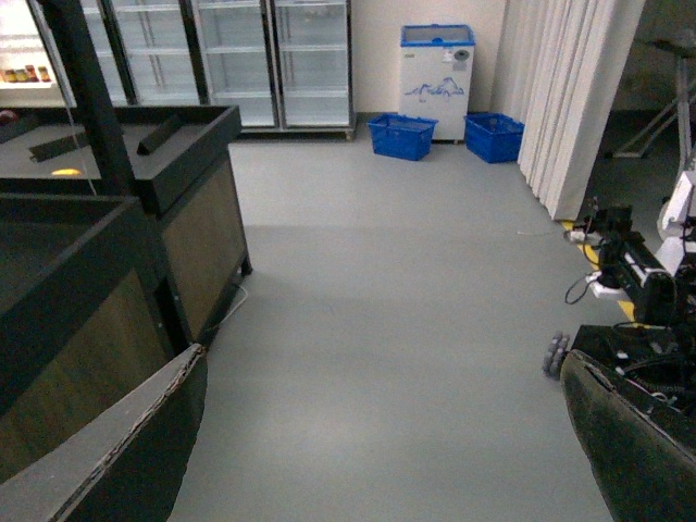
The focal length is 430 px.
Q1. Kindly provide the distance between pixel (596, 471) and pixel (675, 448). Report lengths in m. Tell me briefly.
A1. The segment joining pixel (596, 471) and pixel (675, 448) has a length of 0.023 m.

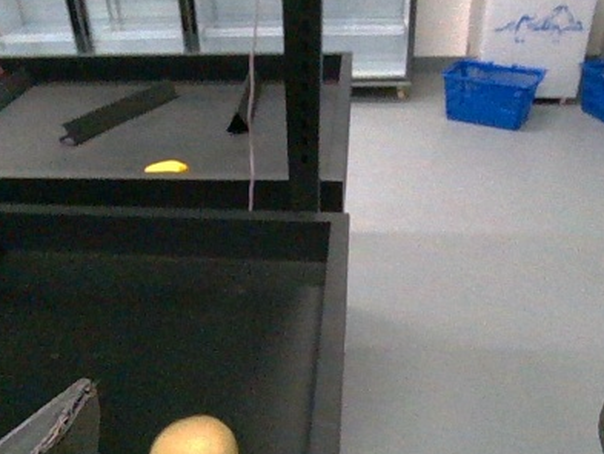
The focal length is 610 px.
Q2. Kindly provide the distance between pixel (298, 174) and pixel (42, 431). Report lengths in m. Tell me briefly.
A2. The segment joining pixel (298, 174) and pixel (42, 431) has a length of 0.822 m.

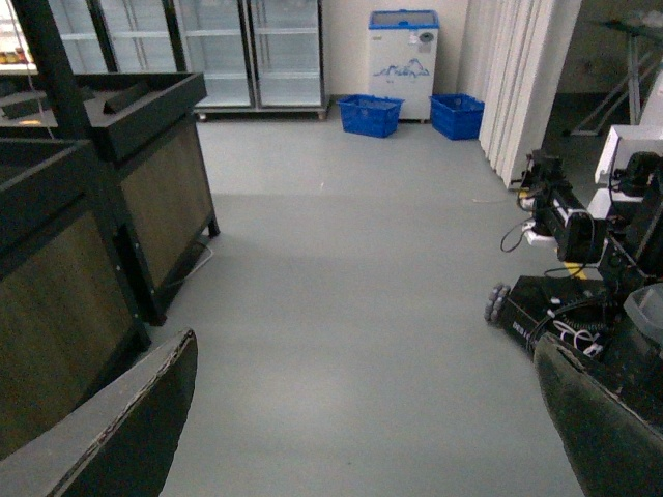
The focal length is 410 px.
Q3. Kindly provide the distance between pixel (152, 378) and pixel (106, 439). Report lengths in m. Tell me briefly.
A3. The segment joining pixel (152, 378) and pixel (106, 439) has a length of 0.014 m.

